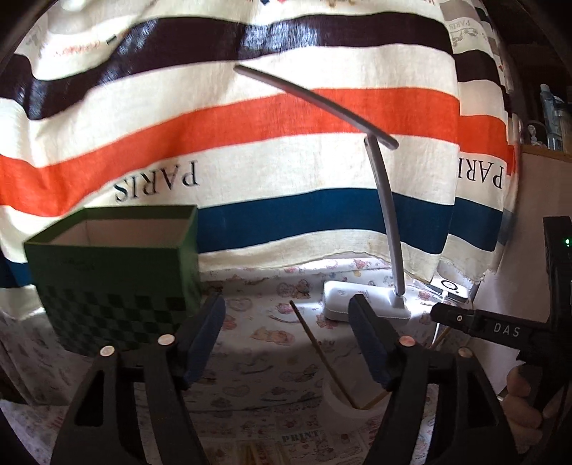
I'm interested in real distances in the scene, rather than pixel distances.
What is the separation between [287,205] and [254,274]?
0.361ft

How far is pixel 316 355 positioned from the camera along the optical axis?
0.243 m

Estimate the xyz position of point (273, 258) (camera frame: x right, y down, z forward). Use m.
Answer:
(-0.016, 0.028, 0.314)

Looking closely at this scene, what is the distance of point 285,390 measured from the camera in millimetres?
257

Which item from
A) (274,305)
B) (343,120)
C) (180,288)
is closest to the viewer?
(180,288)

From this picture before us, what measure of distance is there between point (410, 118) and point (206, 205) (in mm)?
286

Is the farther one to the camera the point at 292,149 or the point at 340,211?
the point at 340,211

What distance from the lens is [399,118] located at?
0.709ft

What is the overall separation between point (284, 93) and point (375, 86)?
12.1 centimetres

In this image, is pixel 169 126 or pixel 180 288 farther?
pixel 169 126

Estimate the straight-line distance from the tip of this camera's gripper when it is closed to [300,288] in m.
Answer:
0.211

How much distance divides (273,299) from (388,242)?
181 millimetres

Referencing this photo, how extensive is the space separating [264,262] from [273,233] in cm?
4.4

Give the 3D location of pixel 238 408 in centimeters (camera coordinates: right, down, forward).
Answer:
(-6.8, 25.0, 24.9)

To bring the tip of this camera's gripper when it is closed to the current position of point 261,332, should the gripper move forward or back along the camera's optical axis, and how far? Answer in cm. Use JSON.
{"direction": "forward", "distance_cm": 11.5}

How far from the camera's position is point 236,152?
0.267 m

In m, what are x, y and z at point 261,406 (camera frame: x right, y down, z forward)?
(-0.036, 0.253, 0.259)

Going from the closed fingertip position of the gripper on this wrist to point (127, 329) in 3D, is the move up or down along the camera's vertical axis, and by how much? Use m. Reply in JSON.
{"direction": "down", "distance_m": 0.043}

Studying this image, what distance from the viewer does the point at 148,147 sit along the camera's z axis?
211 mm

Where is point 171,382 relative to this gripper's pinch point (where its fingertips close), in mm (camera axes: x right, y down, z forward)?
(-36, 12, -78)

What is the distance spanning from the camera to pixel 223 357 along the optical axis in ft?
0.679

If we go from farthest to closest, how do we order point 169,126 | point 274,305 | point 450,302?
1. point 450,302
2. point 274,305
3. point 169,126

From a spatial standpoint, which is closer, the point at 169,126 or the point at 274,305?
the point at 169,126

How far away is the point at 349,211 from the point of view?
308mm

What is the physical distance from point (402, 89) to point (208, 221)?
30.8 cm

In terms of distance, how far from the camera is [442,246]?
9.36 inches

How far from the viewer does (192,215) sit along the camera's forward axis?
0.210m
